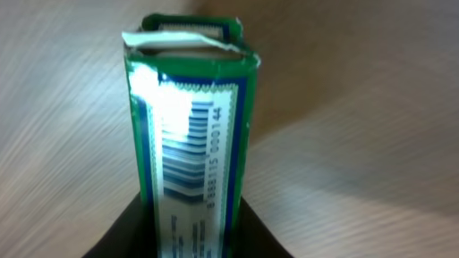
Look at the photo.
Left/right offset of the narrow green-and-blue box located at <192, 128> with respect to the end effector? Should be 1 millimetre right.
